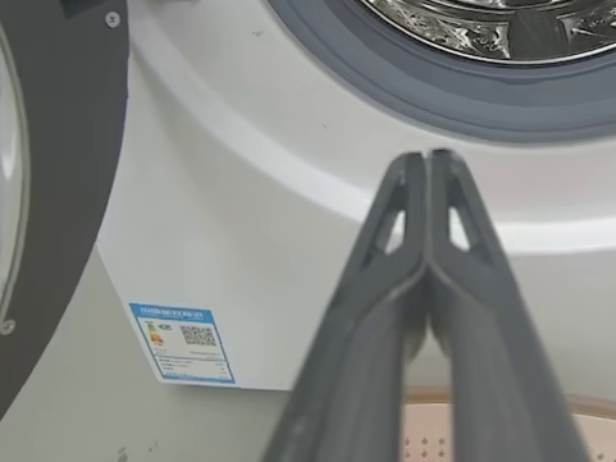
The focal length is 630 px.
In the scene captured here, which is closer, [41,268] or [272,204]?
[41,268]

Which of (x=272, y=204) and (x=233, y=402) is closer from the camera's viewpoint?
(x=272, y=204)

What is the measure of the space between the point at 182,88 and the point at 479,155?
0.626 ft

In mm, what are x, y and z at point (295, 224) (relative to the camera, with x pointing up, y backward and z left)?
(5, -457, 8)

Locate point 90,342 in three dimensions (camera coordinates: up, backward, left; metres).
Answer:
(-0.110, -0.728, 0.217)

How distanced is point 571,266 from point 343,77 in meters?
0.210

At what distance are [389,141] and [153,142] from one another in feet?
0.494

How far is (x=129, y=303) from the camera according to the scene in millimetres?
565

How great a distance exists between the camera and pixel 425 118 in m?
0.393

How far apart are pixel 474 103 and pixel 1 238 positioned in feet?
0.865

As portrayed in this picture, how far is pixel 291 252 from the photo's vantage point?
47.9 cm

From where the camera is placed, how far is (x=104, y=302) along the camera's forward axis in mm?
765

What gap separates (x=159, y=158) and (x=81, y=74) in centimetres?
12.3

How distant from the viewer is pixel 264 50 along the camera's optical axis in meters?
0.384

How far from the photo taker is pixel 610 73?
37.6 centimetres

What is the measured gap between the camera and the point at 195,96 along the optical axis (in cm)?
40.7

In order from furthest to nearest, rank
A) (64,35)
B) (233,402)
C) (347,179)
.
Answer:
(233,402) → (347,179) → (64,35)

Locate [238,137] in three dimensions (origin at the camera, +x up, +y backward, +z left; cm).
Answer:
(6.0, -42.1, 4.4)

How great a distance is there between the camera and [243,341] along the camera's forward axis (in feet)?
1.884

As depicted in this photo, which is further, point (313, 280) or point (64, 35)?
point (313, 280)

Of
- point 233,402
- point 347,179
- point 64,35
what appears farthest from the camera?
point 233,402

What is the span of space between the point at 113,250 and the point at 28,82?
0.764ft

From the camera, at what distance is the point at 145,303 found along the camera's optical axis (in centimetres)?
56.1
